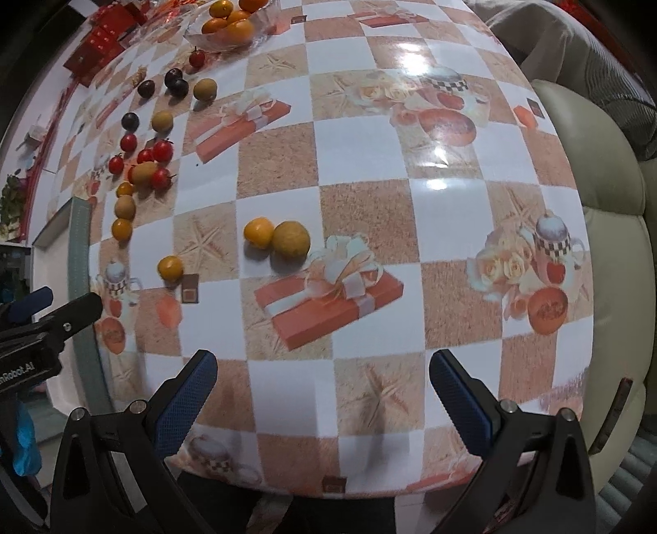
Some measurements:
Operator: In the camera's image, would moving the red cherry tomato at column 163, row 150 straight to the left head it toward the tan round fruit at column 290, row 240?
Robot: no
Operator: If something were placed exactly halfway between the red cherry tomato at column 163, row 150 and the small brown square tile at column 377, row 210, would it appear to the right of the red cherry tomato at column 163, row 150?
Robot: yes
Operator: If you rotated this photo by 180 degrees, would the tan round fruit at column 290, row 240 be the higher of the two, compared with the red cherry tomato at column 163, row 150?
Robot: yes
